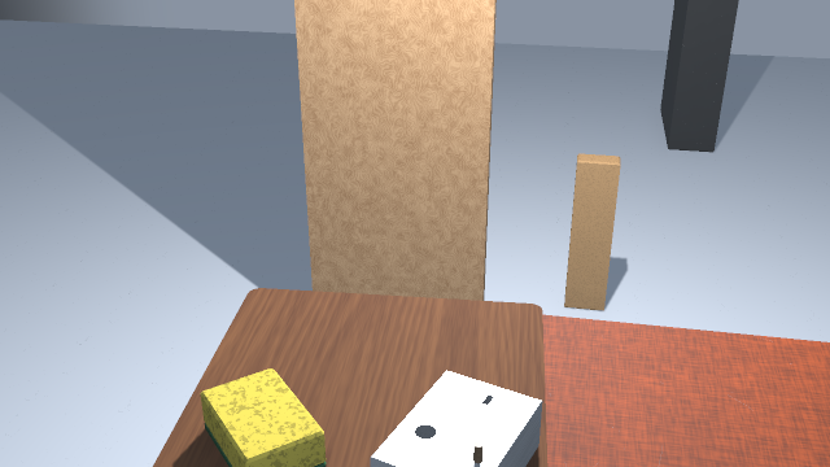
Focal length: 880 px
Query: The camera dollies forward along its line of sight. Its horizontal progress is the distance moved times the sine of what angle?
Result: 63°
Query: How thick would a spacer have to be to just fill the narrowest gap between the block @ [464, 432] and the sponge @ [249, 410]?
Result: 4.4 centimetres
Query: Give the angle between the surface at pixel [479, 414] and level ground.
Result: 0°
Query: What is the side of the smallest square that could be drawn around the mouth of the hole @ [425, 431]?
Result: 1.4 centimetres
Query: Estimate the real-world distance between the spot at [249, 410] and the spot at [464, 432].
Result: 15.1 centimetres
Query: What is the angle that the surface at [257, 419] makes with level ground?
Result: 0°
